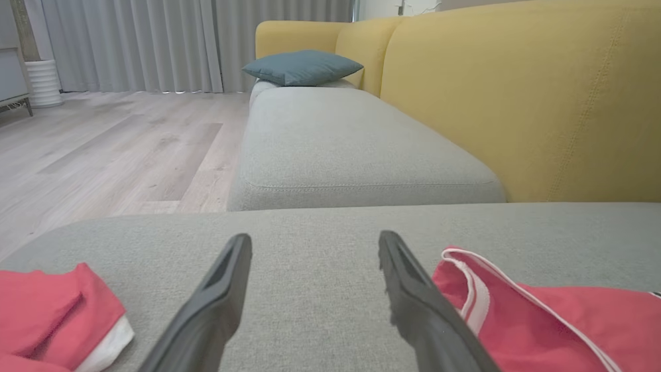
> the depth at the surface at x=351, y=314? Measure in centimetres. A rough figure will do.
25
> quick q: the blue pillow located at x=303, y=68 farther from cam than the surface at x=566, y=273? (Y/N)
Y.
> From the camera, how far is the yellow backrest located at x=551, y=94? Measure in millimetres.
623
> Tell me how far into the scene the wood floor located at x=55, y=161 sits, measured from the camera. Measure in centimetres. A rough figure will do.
152
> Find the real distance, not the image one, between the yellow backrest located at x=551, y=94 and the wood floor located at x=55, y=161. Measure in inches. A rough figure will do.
78
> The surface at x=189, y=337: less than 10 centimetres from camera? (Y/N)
Y.
